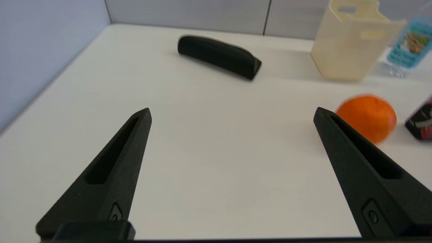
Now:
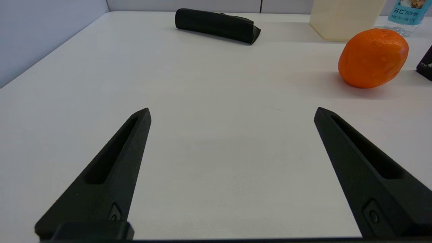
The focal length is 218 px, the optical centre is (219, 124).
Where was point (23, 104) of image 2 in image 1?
[29, 149]
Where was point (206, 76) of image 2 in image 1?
[205, 122]
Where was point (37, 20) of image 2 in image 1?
[41, 49]
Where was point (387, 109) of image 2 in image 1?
hidden
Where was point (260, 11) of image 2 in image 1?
[263, 33]
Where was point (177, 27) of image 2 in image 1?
[179, 52]
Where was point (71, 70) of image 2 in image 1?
[74, 105]
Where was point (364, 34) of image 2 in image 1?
[358, 102]
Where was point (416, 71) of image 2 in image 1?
[406, 126]
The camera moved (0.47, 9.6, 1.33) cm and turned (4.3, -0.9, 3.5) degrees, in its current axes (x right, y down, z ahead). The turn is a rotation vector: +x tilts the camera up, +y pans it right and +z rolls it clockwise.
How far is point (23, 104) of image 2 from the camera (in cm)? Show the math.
In image 1: (29, 149)
Lens distortion: small
Corrected for the turn = (29, 149) rotated by (-4.3, 0.9, -3.5) degrees = (35, 177)
Parallax in y = 177 - 104 = 73 px
Pixels from centre = 177 - 124 = 53 px
Depth = (focal length * move down - pixels from centre * move ahead) / parallax = (218 * 9.6 - 53 * 1.33) / 73 = (2092.8 - 70.49) / 73 = 2022.31 / 73 = 27.7 cm
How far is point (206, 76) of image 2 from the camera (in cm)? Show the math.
In image 1: (205, 122)
Lens distortion: small
Corrected for the turn = (205, 122) rotated by (-4.3, 0.9, -3.5) degrees = (209, 139)
Parallax in y = 139 - 76 = 63 px
Pixels from centre = 139 - 124 = 15 px
Depth = (focal length * move down - pixels from centre * move ahead) / parallax = (218 * 9.6 - 15 * 1.33) / 63 = (2092.8 - 19.95) / 63 = 2072.85 / 63 = 32.9 cm
